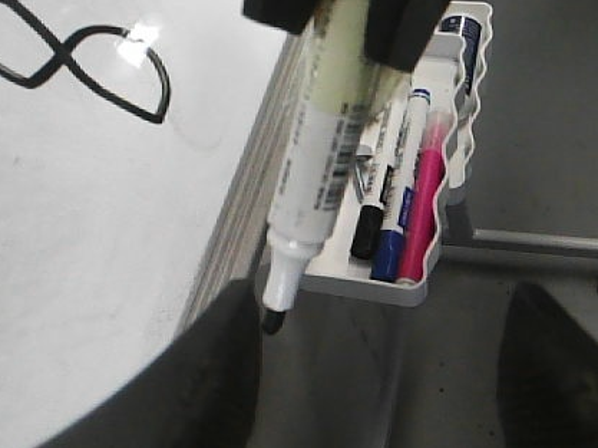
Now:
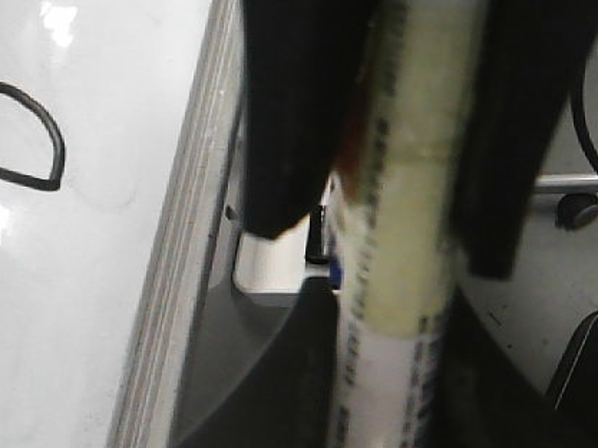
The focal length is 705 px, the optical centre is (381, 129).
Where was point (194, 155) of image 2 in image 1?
[272, 117]
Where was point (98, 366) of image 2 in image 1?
[174, 272]
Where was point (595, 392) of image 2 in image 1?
out of view
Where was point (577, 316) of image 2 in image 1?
out of view
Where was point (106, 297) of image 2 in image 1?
[188, 218]
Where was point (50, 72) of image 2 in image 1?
[166, 30]
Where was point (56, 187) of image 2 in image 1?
[160, 121]
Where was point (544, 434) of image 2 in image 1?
on the gripper
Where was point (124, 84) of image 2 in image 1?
[222, 49]
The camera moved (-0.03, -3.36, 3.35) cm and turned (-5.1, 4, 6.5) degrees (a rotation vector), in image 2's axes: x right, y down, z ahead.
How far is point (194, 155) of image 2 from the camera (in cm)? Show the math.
In image 1: (272, 117)
Lens distortion: small
Corrected for the turn = (272, 117) rotated by (5.1, -4, -6.5) degrees = (216, 69)
Disparity in y = 69 - 155 = -86 px
Pixels from centre = 69 - 129 = -60 px
Depth = (focal length * move down - pixels from centre * move ahead) / disparity = (705 * (-3.36) - (-60) * 3.35) / (-86) = (-2368.8 - (-201)) / (-86) = -2167.8 / (-86) = 25.2 cm
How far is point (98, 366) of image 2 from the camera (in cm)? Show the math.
In image 1: (174, 272)
Lens distortion: small
Corrected for the turn = (174, 272) rotated by (5.1, -4, -6.5) degrees = (137, 236)
Disparity in y = 236 - 366 = -130 px
Pixels from centre = 236 - 129 = 107 px
Depth = (focal length * move down - pixels from centre * move ahead) / disparity = (705 * (-3.36) - 107 * 3.35) / (-130) = (-2368.8 - 358.45) / (-130) = -2727.25 / (-130) = 21.0 cm
